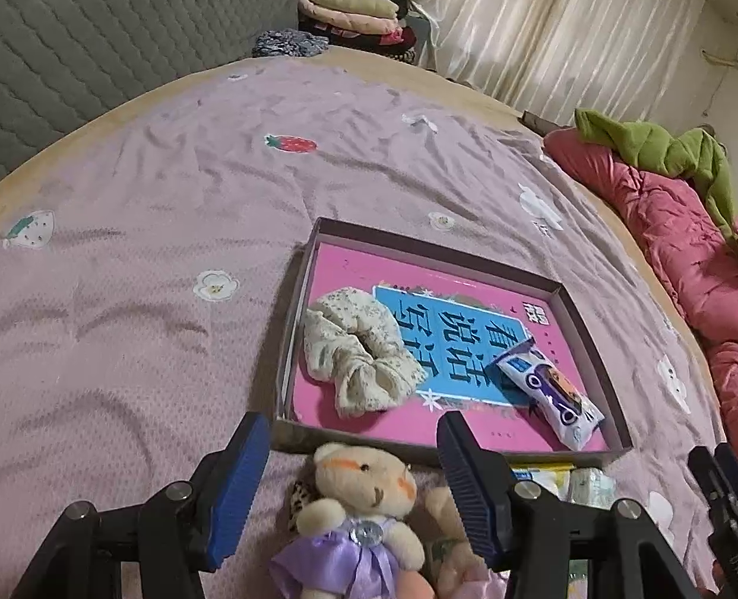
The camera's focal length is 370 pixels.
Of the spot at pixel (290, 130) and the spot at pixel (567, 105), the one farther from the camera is the spot at pixel (567, 105).
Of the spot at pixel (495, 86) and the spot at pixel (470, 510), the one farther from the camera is the spot at pixel (495, 86).
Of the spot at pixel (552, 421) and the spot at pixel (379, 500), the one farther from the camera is the spot at pixel (552, 421).
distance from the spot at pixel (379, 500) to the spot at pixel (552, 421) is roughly 18.2 centimetres
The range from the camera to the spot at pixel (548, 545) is 5.3 centimetres.
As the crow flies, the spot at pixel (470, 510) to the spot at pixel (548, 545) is 2.7 centimetres.
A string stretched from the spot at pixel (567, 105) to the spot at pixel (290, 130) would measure 280.8 centimetres.
